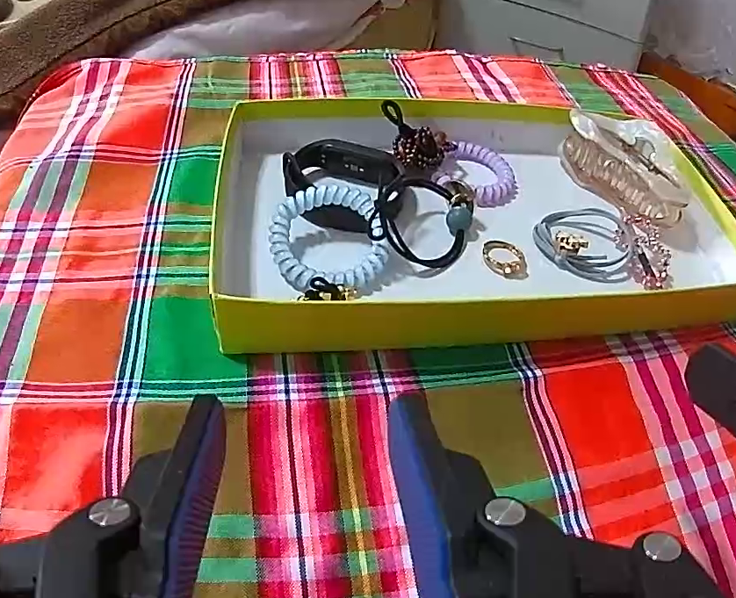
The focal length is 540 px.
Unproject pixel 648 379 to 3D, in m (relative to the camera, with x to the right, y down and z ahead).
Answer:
(0.129, 0.038, 0.222)

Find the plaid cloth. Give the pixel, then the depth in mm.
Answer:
[30,280], 221 mm

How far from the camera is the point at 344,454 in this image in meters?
0.188

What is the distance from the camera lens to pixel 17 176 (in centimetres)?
26.6

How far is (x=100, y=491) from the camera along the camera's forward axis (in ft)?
0.533

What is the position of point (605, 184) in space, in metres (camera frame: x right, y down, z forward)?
(0.143, -0.065, 0.295)

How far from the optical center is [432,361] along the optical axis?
21.9 cm

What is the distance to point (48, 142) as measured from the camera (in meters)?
0.296

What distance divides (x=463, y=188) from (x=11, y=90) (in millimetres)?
408

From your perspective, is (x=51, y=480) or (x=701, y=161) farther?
(x=701, y=161)

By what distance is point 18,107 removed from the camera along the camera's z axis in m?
0.377

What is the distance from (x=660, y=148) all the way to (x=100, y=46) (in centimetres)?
48.7

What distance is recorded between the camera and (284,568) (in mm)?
159

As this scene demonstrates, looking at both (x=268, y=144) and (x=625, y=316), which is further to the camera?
(x=268, y=144)

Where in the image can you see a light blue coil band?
(326, 250)

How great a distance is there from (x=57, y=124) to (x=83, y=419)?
9.39 inches

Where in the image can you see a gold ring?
(505, 259)

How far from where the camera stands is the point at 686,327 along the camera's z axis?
0.244m

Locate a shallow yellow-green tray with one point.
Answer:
(487, 320)

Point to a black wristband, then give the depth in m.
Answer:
(335, 165), 0.287 m

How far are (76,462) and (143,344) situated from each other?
5.8 centimetres

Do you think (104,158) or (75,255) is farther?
(104,158)
